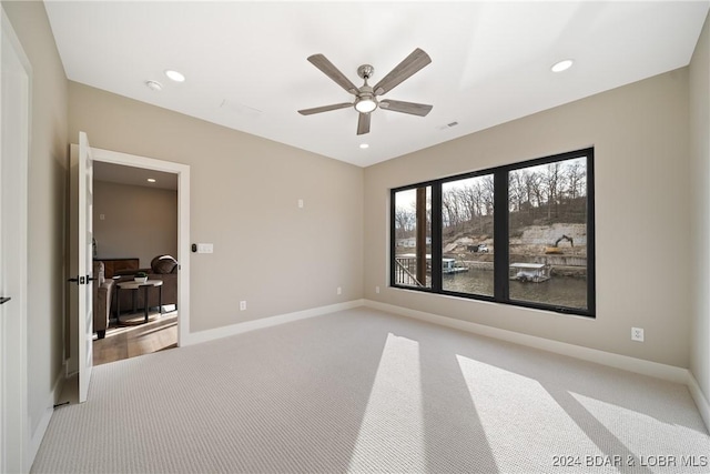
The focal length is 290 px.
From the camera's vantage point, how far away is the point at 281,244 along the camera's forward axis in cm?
423

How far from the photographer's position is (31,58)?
1661 millimetres

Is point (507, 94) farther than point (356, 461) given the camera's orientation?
Yes

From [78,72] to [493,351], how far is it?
4.79 m

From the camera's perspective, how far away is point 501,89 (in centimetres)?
275

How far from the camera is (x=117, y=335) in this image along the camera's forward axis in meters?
3.66

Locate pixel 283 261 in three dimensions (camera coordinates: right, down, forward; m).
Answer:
(-1.06, 0.36, 4.25)

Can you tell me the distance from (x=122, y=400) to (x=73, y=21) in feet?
8.91

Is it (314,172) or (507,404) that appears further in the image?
(314,172)

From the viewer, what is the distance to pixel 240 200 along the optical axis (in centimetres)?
379

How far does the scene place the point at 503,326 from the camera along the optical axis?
3506 millimetres

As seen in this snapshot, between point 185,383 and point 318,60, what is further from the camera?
point 185,383

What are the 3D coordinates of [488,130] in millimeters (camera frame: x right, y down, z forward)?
(1712, -1364, 3658)

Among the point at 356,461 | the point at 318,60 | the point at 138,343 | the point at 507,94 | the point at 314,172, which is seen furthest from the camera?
the point at 314,172

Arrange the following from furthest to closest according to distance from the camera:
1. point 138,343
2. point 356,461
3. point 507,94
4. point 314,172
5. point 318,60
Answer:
point 314,172 > point 138,343 > point 507,94 > point 318,60 > point 356,461

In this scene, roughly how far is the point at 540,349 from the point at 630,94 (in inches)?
105

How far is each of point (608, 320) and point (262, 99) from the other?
4.09 m

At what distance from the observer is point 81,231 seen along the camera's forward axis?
7.16 feet

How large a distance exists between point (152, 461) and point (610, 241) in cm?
394

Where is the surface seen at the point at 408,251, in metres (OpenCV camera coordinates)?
(0.92, 0.25, 4.89)

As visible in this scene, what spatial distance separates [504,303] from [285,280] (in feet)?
9.79

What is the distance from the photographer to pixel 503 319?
3508mm

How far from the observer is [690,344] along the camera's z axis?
2365 mm
